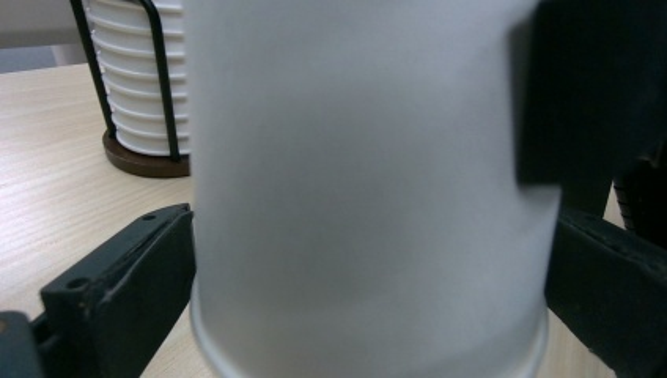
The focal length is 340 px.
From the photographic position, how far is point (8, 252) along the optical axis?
18.8 cm

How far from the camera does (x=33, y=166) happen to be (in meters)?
0.248

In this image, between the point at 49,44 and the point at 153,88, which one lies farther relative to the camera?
the point at 49,44

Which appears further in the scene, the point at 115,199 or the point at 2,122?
the point at 2,122

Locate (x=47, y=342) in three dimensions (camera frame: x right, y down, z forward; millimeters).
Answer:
(-45, 24, 54)

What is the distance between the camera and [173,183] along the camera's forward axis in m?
0.254

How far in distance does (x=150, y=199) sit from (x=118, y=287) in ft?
0.647

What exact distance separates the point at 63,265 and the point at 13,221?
0.178ft

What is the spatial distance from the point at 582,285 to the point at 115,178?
0.279 meters

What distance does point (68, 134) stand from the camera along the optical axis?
0.285 metres

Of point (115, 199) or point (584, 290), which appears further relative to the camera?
point (115, 199)

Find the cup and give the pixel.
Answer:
(370, 189)

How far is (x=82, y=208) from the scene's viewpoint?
222 millimetres

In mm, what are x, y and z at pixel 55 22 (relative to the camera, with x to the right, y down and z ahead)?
(-960, -577, 1172)

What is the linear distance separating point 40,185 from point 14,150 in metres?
0.055

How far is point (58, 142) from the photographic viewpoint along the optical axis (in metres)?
0.274

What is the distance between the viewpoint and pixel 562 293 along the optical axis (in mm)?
75

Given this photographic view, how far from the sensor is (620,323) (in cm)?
6.4
